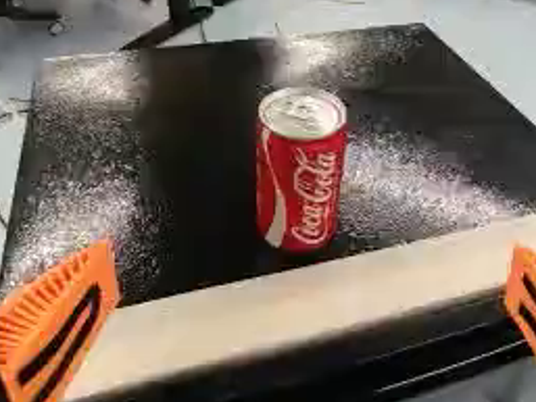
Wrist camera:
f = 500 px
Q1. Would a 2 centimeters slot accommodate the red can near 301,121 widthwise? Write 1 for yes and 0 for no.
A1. 0

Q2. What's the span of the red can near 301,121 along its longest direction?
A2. Estimated 11.3 centimeters.

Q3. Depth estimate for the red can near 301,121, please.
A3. Maybe 30.4 centimeters.

